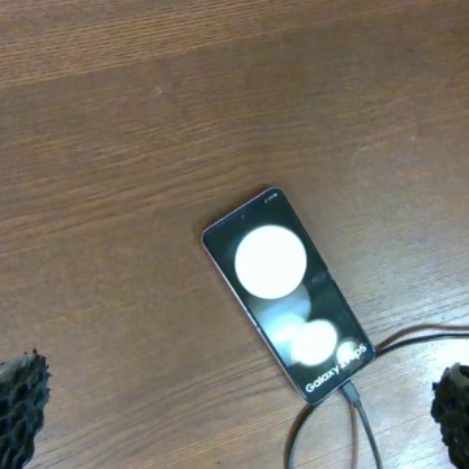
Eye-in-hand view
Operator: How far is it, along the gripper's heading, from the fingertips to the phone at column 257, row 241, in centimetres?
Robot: About 21.0 centimetres along the axis.
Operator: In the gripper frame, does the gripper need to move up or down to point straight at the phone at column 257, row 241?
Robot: The gripper should go down.
